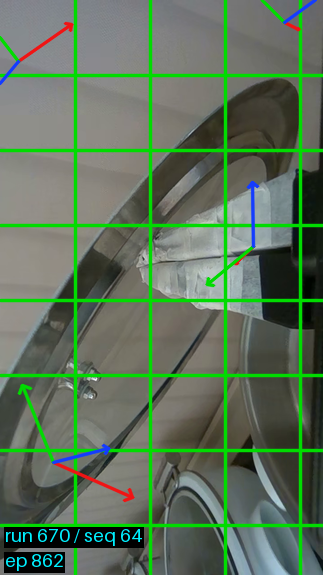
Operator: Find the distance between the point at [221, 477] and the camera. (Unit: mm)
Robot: 492 millimetres
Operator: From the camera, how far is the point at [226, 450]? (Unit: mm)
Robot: 618 millimetres
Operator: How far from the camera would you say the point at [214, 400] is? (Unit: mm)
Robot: 610 millimetres
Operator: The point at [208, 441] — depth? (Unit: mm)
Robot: 658 millimetres
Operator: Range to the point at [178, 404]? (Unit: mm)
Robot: 582 millimetres
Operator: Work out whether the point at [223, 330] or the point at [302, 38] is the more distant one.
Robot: The point at [223, 330]
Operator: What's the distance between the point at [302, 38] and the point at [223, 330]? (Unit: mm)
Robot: 390 millimetres
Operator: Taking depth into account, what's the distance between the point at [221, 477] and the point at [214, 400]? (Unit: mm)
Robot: 146 millimetres
